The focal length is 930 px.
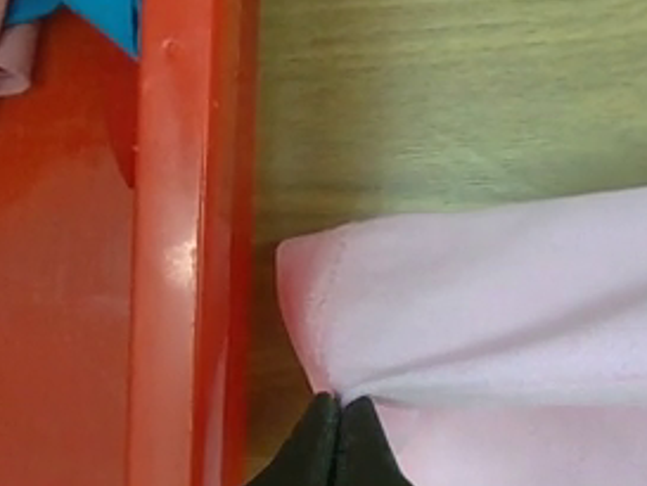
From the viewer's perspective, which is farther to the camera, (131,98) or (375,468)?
(131,98)

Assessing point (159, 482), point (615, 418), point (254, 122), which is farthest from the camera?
point (254, 122)

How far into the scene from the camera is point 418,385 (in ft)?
0.656

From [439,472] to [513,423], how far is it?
2.1 cm

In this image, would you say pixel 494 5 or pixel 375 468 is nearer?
pixel 375 468

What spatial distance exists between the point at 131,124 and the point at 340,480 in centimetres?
14.8

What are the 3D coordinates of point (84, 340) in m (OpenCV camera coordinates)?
(-0.061, 0.025, 0.240)

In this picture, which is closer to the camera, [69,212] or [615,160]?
[615,160]

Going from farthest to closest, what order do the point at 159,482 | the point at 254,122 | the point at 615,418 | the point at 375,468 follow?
the point at 254,122 → the point at 615,418 → the point at 159,482 → the point at 375,468

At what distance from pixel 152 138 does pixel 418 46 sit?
0.298 ft

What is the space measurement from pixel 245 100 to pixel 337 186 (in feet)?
0.101

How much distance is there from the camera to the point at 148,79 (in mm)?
155

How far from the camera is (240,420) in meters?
0.222

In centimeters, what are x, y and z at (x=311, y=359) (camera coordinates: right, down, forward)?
(-0.3, 2.6, 21.1)

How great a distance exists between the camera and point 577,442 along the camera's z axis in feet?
0.687

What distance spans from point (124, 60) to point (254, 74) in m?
0.034

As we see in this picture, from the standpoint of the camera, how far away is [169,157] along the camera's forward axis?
0.503 ft

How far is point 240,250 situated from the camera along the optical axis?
21.7 centimetres

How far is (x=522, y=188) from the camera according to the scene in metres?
0.217

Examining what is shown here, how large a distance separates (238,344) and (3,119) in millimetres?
88

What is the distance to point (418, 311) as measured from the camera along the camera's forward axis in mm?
205

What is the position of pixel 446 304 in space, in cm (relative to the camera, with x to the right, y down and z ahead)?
(2.7, 1.4, 20.5)

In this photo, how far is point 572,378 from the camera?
7.71 inches
